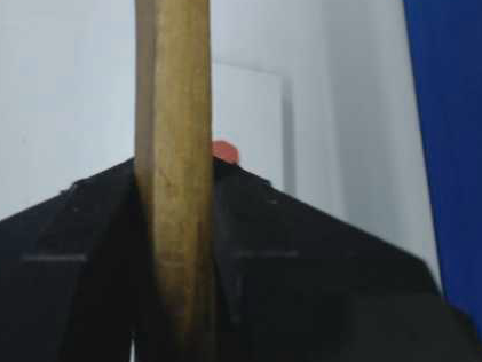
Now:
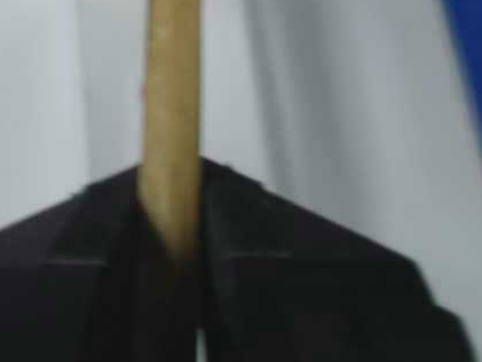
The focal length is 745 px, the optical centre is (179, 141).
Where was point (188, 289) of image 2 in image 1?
moved
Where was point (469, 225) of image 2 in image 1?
out of view
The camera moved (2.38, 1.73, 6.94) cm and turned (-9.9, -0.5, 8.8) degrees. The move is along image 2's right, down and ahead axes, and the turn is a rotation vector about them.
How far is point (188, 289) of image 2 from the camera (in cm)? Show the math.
Same point in image 1: it moved, so can't triangulate
Depth ≈ 12.3 cm
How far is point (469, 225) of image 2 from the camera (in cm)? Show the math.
Same point in image 1: out of view, so can't triangulate
Depth ≈ 26.6 cm
